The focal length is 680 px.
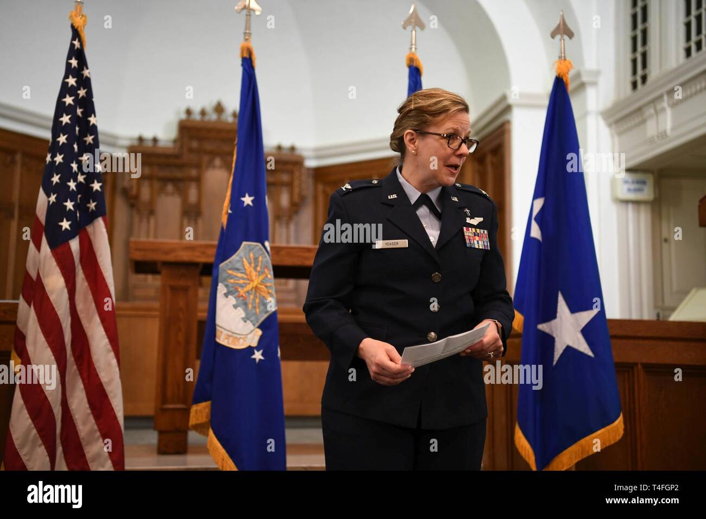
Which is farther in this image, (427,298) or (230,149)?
(230,149)

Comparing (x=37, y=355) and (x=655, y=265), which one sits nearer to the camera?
(x=37, y=355)

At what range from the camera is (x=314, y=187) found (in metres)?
7.50

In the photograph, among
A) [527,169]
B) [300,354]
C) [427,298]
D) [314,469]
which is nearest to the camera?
[427,298]

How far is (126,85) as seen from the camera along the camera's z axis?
702 cm

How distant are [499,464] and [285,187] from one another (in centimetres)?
438

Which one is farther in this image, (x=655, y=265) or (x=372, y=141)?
(x=372, y=141)

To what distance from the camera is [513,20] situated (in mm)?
6070

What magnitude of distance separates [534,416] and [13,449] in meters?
2.51

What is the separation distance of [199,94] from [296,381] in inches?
124

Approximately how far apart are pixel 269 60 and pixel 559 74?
13.7ft

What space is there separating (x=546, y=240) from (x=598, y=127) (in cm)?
252

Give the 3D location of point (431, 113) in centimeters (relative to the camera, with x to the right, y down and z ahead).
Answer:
(20, -38, 178)

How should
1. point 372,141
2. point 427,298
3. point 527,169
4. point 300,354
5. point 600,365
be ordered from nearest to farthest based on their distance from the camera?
point 427,298 < point 600,365 < point 300,354 < point 527,169 < point 372,141

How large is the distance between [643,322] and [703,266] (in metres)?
2.60

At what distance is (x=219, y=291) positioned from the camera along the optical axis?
12.3 feet

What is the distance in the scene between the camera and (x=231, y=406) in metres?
3.60

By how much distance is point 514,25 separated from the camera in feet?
19.9

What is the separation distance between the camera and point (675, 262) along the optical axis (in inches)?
220

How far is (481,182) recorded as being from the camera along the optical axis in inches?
261

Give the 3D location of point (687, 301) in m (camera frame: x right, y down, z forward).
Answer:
(2.06, 0.26, 4.22)

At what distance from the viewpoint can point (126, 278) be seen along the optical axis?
6895mm

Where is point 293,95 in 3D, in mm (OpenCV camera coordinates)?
(-643, -1776, 7402)
